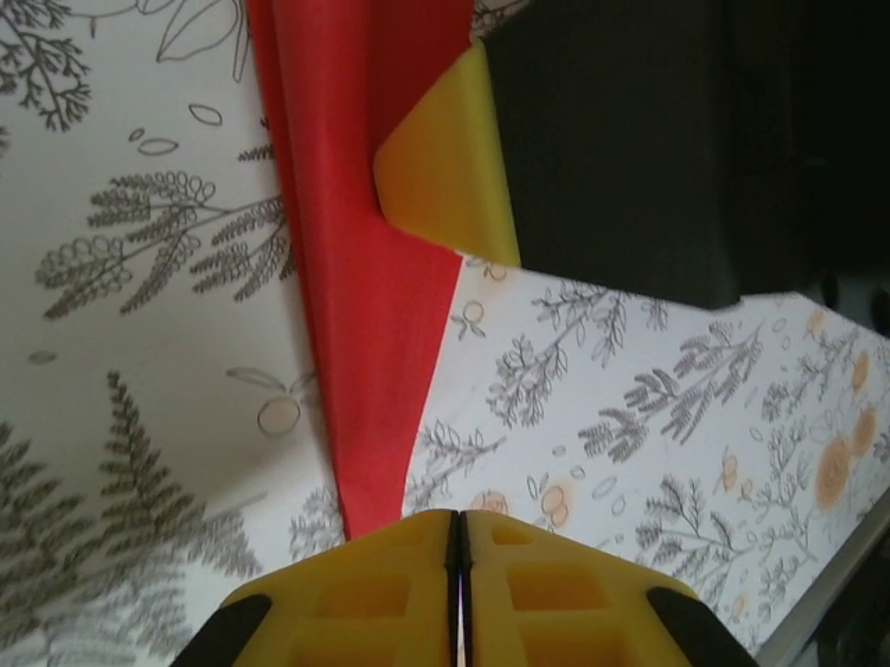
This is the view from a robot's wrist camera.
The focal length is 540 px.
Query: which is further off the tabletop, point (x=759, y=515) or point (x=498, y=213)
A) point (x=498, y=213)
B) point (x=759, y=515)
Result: A
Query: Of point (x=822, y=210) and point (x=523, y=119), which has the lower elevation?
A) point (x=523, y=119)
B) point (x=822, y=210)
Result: A
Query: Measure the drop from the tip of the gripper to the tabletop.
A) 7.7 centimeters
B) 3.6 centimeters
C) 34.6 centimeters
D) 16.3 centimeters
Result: B
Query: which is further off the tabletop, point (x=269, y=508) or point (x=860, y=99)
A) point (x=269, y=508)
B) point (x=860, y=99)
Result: B
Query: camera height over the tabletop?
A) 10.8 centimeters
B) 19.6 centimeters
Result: A
